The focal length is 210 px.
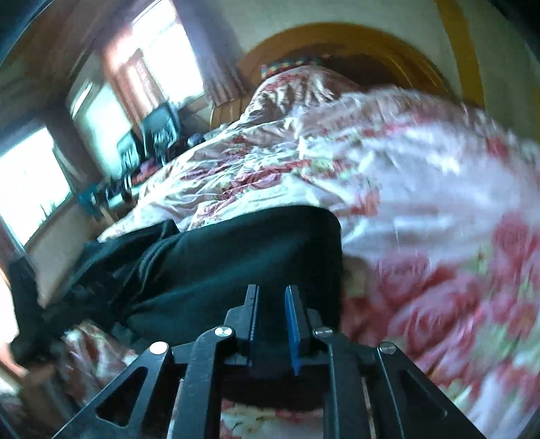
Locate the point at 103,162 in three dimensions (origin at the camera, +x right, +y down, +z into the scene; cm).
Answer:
(-259.5, -95.5, 248.6)

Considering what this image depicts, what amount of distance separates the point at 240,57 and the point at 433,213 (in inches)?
74.25

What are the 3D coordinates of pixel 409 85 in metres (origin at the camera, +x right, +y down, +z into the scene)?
(1.117, -1.110, 1.178)

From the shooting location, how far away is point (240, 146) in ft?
2.233

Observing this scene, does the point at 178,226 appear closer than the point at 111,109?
Yes

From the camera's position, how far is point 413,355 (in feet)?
0.343

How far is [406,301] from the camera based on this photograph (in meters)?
0.141

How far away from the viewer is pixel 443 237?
0.164 meters

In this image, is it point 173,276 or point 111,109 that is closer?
point 173,276

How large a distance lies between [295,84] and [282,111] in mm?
254

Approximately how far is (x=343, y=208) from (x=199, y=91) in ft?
6.810

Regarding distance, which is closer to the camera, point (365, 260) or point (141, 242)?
point (365, 260)

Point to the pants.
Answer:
(244,249)

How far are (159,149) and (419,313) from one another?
2.452 m

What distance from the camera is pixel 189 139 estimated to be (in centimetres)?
188.6

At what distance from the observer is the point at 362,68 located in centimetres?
122.4

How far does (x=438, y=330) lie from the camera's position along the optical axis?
10.7cm

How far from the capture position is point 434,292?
0.431ft
